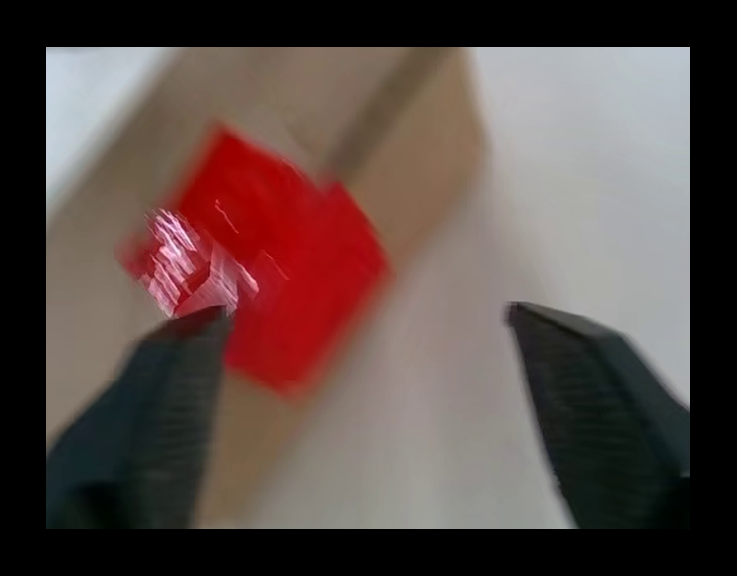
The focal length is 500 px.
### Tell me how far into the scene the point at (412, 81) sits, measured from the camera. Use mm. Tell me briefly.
Roughly 126 millimeters.

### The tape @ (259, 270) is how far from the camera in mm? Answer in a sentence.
I'd estimate 117 millimeters.

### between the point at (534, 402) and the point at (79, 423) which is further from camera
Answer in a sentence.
I'd go with the point at (534, 402).

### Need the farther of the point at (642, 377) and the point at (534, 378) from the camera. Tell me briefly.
the point at (534, 378)

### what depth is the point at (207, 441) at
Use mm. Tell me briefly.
Looks like 82 millimeters.

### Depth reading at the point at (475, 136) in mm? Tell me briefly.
Looks like 155 millimeters.

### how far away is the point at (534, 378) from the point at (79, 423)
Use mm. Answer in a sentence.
My estimate is 74 millimeters.

